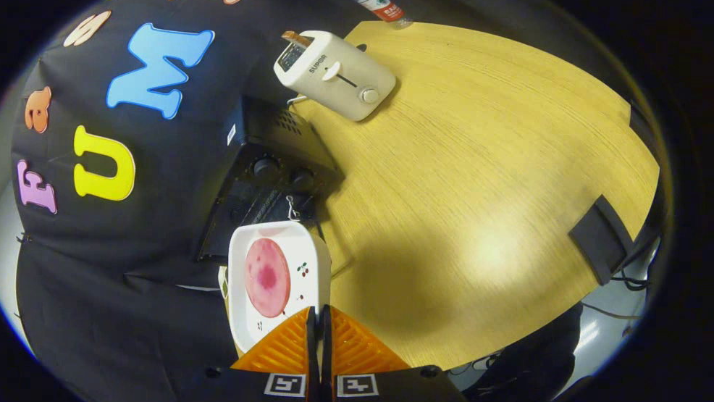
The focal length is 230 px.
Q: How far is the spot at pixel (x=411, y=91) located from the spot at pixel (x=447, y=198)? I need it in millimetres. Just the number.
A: 233
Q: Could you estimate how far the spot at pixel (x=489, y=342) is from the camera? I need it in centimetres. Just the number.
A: 15.7
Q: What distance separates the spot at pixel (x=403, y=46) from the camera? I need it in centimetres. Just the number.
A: 40.7
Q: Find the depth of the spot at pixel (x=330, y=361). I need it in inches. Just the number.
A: 3.1
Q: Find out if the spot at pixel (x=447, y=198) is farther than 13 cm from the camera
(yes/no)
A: Yes
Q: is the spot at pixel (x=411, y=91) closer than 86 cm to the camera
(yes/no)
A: Yes
